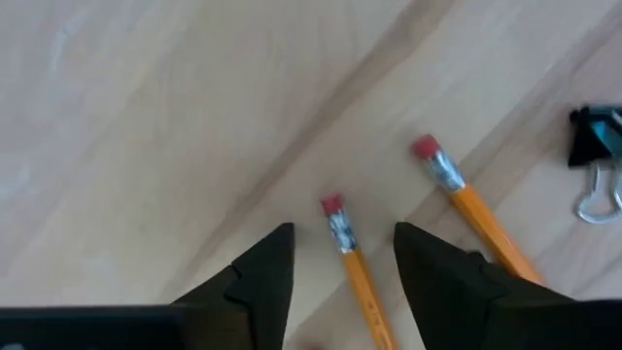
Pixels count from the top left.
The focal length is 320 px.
By my estimate, the spot at pixel (314, 328) is 12.0 centimetres from the camera.
The camera is separated from the orange pencil at (352, 262) by 10.7 centimetres.
The z-distance from the camera to the spot at pixel (53, 125) is 9.9 centimetres.
The direct distance between the orange pencil at (352, 262) and the spot at pixel (113, 43) works out to 10.2 centimetres.
Along the camera's viewing axis, the spot at pixel (113, 43) is 9.5 centimetres out.
The spot at pixel (220, 202) lies at a distance from the spot at pixel (155, 177) of about 2.2 centimetres.
The depth of the spot at pixel (155, 177) is 10.4 centimetres.
Looking through the camera, the spot at pixel (469, 92) is about 10.3 centimetres away.
